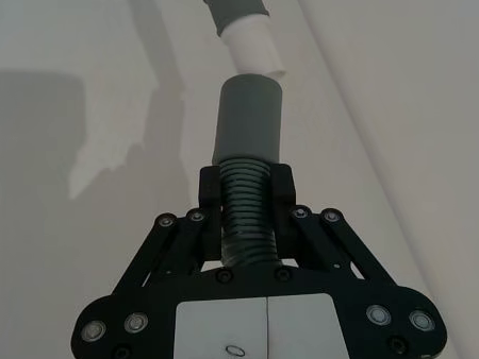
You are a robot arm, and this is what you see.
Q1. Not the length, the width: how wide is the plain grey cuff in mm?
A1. About 26 millimetres.

